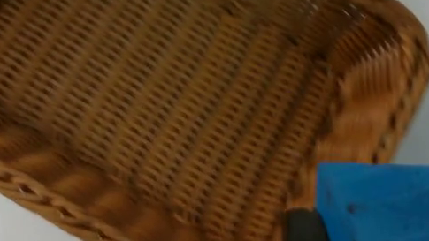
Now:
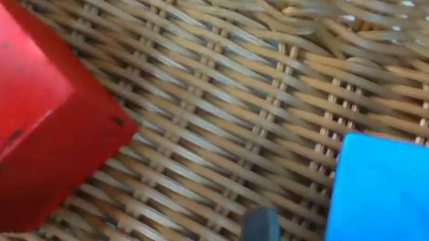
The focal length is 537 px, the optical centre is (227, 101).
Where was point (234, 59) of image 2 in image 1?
[185, 12]
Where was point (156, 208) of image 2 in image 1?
[139, 83]
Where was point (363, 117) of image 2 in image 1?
[244, 47]
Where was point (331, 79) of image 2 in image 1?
[231, 28]
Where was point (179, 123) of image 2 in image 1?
[153, 42]
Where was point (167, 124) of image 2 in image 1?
[147, 42]
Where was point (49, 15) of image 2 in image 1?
out of view
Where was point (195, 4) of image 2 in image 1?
out of view
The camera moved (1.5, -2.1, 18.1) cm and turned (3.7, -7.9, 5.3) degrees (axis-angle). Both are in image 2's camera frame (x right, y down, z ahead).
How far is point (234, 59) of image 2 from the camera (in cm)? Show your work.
Same point in image 1: (185, 12)
Lens distortion: small
With the camera's turn undone = (185, 12) rotated by (-3.7, 7.9, -5.3) degrees = (253, 48)
Shift in x = 253 - 234 = 19 px
Pixels from centre = 253 - 227 = 26 px
Depth = (focal length * move right - pixels from centre * move ahead) / shift = (537 * 1.5 - 26 * 18.1) / 19 = (805.5 - 470.6) / 19 = 334.9 / 19 = 17.6 cm
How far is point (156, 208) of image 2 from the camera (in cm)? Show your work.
Same point in image 1: (139, 83)
Lens distortion: small
With the camera's turn undone = (139, 83) rotated by (-3.7, 7.9, -5.3) degrees = (214, 122)
Shift in y = 122 - 208 = -86 px
Pixels from centre = 122 - 101 = 21 px
Depth = (focal length * move down - pixels from centre * move ahead) / shift = (537 * (-2.1) - 21 * 18.1) / (-86) = (-1127.7 - 380.1) / (-86) = -1507.8 / (-86) = 17.5 cm
